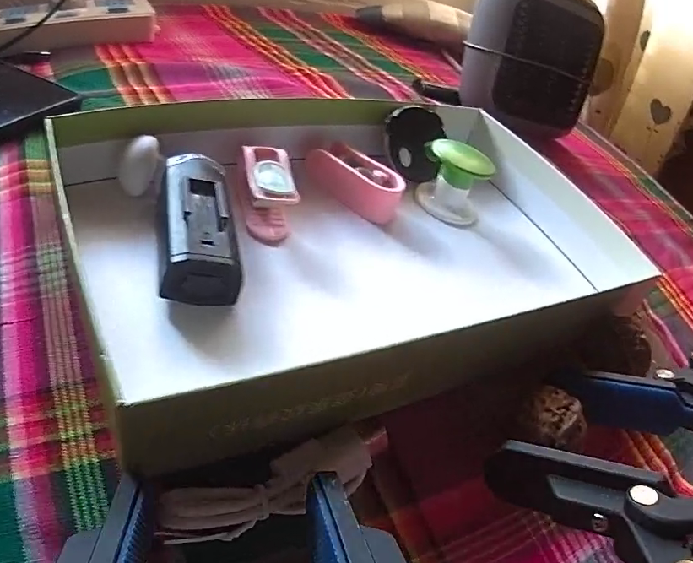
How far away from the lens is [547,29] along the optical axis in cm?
34.3

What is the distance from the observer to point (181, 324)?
16.0 centimetres

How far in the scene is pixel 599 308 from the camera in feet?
0.636

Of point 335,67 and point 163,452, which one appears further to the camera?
point 335,67

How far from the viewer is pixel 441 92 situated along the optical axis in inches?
16.08

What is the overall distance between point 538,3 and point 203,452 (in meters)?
0.372

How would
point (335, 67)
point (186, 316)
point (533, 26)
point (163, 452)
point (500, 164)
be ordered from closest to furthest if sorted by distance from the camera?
point (163, 452) < point (186, 316) < point (500, 164) < point (533, 26) < point (335, 67)

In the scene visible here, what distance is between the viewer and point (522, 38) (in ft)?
1.126

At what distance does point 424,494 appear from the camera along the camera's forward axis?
14.2cm

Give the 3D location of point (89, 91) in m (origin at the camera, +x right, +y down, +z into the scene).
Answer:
(-0.149, -0.122, 0.276)

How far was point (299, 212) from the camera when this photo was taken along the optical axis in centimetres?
22.4

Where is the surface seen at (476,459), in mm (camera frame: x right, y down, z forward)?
(44, 55, 157)

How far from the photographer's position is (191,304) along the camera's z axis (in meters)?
0.165

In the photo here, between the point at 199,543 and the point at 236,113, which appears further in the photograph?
the point at 236,113

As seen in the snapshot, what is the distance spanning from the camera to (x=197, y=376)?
14.7 cm

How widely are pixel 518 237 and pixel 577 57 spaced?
20.9 centimetres

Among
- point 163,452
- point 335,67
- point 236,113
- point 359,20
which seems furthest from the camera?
point 359,20

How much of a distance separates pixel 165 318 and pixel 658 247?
348 mm

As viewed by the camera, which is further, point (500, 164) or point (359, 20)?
point (359, 20)

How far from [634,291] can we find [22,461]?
0.240 metres

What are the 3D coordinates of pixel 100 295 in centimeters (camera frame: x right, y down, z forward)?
(-8.1, 0.3, 15.9)

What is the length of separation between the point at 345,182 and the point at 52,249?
129mm

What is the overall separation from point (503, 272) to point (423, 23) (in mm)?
405
